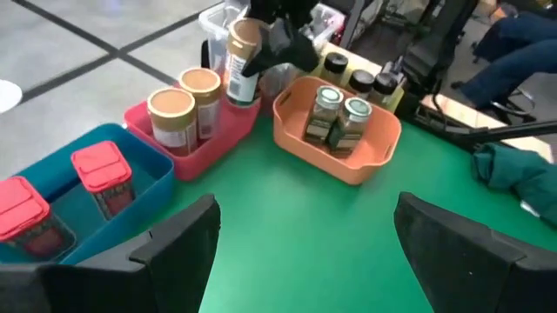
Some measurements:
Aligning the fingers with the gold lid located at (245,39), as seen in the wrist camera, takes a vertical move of eight centimetres up.
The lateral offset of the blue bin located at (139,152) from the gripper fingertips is twenty-two centimetres to the left.
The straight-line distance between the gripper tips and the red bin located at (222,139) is thirty-five centimetres.
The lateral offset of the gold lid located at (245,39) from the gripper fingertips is five centimetres to the left.
